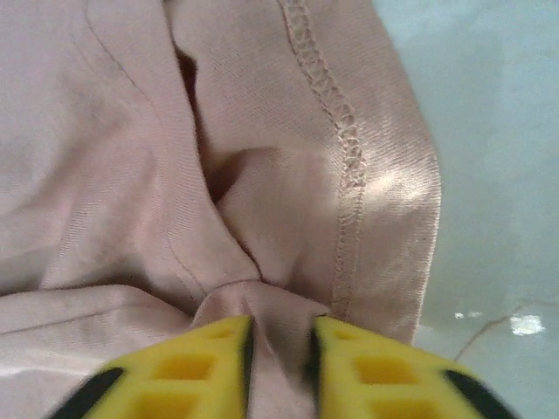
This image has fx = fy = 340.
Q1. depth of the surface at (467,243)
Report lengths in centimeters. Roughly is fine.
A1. Roughly 8 centimeters.

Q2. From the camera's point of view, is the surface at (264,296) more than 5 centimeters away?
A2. Yes.

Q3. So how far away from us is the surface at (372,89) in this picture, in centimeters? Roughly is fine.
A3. Roughly 8 centimeters.

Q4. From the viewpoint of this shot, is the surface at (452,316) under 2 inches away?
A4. No.

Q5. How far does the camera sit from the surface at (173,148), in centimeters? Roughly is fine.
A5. Roughly 9 centimeters.

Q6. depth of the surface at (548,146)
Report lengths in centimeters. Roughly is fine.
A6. Roughly 7 centimeters.

